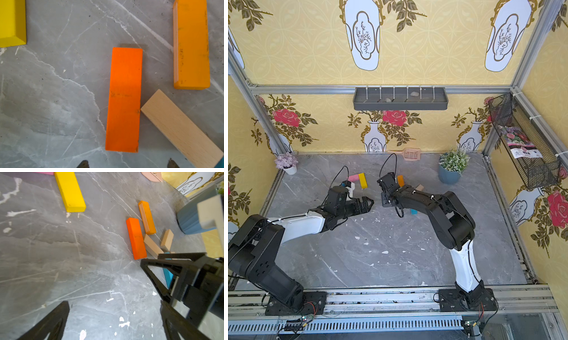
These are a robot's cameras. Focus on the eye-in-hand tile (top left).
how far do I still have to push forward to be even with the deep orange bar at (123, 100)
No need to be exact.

Around 0.04 m.

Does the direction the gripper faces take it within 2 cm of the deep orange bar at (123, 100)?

No.

